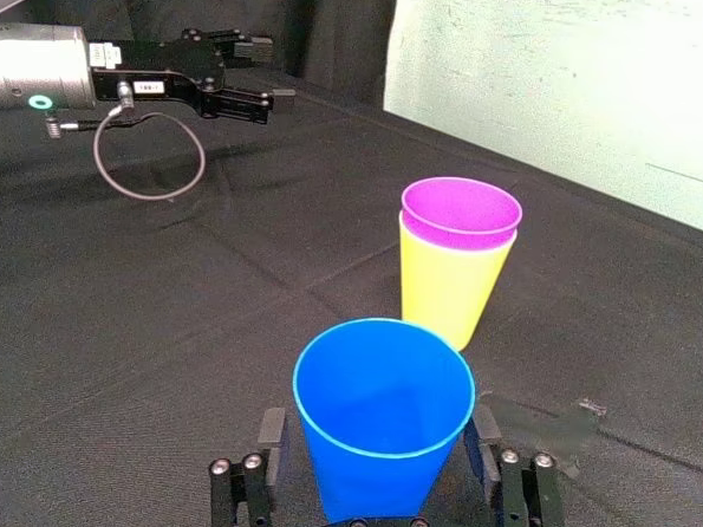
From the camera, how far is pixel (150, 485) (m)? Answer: 0.210 meters
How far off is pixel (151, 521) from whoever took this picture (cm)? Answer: 19.7 centimeters
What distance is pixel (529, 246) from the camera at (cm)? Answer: 39.3 centimeters
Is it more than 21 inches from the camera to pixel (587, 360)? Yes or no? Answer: no
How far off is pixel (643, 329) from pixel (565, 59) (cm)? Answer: 55.7 centimeters
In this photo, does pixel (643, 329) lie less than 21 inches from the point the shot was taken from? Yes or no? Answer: yes
